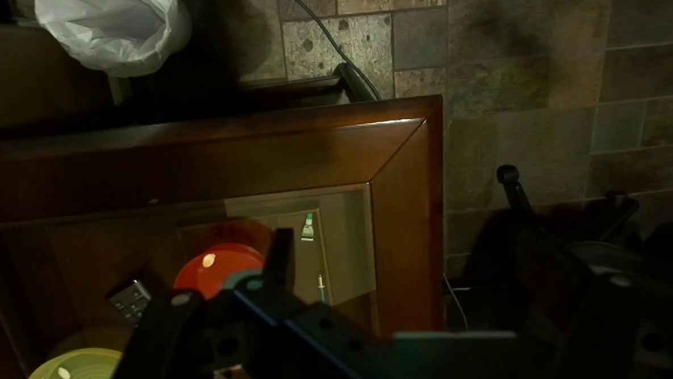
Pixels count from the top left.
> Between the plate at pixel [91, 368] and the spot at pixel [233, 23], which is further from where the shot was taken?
The spot at pixel [233, 23] is further away.
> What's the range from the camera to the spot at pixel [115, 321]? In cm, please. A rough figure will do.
The spot at pixel [115, 321] sits about 54 cm away.
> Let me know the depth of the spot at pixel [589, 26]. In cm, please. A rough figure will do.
Around 120 cm.
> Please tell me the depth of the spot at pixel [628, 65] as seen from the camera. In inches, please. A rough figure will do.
About 49 in from the camera.
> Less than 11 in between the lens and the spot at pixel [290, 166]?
No.
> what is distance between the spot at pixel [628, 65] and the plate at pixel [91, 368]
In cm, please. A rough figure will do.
150 cm or so.
